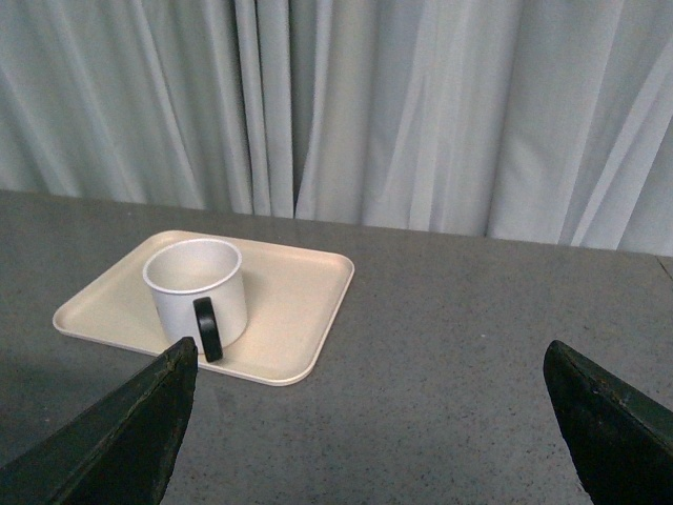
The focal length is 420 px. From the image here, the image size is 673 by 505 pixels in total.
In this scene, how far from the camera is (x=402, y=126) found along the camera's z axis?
53.6cm

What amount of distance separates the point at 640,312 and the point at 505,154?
24.8 centimetres

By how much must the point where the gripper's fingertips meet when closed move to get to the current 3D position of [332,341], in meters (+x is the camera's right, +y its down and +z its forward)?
(-0.012, 0.066, 0.342)

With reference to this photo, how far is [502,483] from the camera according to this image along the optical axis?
31.2 centimetres

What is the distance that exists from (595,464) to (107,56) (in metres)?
0.752

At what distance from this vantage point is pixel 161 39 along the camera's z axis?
574 millimetres

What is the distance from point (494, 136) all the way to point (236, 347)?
0.423 meters

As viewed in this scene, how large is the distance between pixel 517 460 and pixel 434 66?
41.7 cm

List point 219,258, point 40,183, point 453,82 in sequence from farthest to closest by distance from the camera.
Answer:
point 40,183 > point 453,82 > point 219,258

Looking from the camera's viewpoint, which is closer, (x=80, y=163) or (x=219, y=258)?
(x=219, y=258)

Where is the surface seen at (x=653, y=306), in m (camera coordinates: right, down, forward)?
(0.373, 0.058, 0.488)

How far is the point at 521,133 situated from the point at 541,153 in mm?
36

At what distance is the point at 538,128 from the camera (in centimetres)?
50.6

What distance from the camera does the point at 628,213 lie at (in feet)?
1.773

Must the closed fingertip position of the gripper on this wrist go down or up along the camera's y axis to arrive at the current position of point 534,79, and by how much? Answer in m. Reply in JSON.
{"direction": "up", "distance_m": 0.229}

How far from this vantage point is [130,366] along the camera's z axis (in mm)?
415

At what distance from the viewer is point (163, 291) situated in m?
0.381

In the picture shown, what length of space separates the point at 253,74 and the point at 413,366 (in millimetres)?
431

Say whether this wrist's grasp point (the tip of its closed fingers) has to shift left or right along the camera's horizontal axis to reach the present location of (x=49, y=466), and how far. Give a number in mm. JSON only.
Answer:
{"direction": "left", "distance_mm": 50}

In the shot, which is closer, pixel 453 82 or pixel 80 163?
pixel 453 82

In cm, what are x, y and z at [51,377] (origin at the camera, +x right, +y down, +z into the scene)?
(-28.0, 11.7, 40.6)

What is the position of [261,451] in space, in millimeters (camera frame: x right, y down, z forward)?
(-61, 157, 336)

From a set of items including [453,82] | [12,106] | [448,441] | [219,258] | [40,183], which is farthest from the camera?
[40,183]

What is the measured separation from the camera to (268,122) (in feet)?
1.988

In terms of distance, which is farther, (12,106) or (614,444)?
(12,106)

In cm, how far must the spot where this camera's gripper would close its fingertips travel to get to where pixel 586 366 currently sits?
4.6

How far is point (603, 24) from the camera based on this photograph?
424 millimetres
